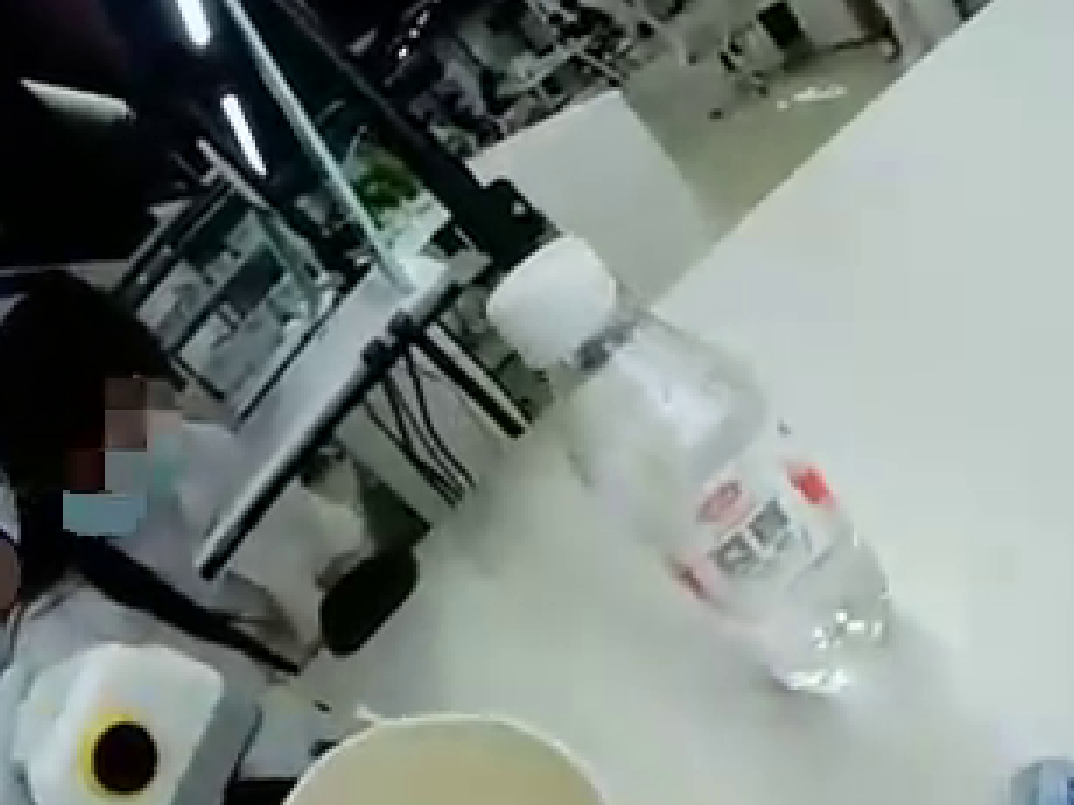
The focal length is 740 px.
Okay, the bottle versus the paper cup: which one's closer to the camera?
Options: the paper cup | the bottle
the paper cup
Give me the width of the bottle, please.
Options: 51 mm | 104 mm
51 mm
